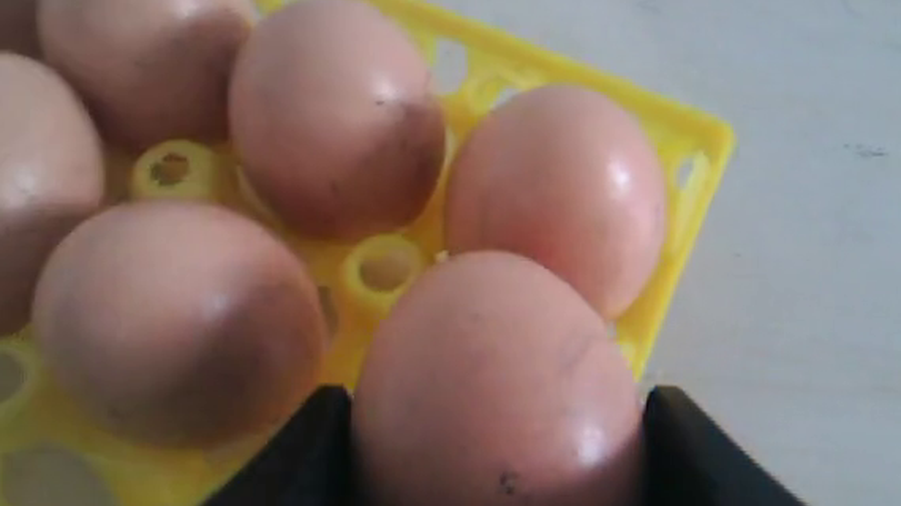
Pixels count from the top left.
Were the wrist camera rolled upside down about its lens axis, would the brown egg at pixel <498, 445> show up to the left or right of the seated eggs at pixel <332, 109>?

left

If a tracker's offset is estimated x minus true x (rightward positive), and it put the estimate on the brown egg at pixel <498, 445> when the truth was the seated eggs at pixel <332, 109>, is the offset negative or positive?

positive

Looking from the bottom of the picture upward, is the brown egg at pixel <498, 445> seen later than the seated eggs at pixel <332, 109>?

no

